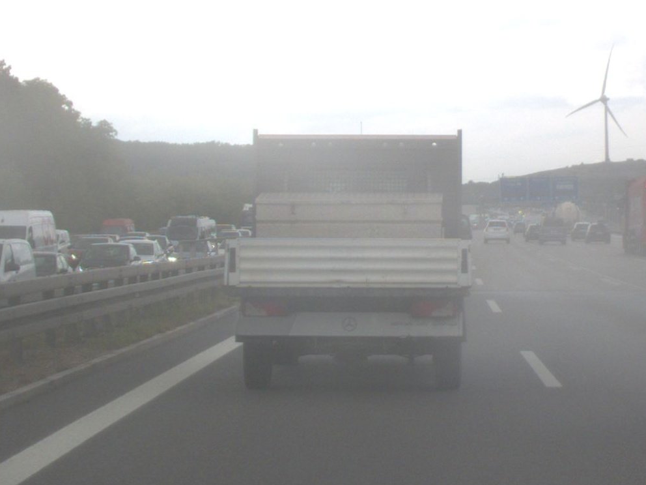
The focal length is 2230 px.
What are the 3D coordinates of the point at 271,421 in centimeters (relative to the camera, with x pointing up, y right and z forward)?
(-137, -39, 1722)

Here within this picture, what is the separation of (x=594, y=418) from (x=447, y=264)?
165cm

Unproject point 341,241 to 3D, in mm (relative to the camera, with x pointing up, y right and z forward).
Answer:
(11, 161, 19289)

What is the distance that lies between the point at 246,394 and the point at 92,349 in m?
6.69

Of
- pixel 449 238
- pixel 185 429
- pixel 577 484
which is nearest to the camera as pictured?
pixel 577 484

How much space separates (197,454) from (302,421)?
99.0 inches

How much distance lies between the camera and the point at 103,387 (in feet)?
66.3

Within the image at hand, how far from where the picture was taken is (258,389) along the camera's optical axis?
693 inches

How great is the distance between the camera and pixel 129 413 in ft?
58.1

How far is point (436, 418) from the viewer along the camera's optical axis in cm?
1728

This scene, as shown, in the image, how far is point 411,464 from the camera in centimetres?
1379

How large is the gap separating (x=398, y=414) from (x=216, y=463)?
389 cm

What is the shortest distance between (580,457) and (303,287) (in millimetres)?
3724

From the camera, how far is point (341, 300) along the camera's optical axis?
17.4 m

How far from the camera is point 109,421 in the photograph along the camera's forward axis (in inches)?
666

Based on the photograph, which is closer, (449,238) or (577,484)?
(577,484)

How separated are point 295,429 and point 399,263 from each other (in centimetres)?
174

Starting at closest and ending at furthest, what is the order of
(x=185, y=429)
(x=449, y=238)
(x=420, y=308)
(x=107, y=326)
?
(x=185, y=429) < (x=420, y=308) < (x=449, y=238) < (x=107, y=326)

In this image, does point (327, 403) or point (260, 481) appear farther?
point (327, 403)

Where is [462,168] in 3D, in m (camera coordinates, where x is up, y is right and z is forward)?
(0.66, 1.25, 20.03)

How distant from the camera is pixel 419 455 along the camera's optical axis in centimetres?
1448

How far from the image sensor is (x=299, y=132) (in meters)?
20.0
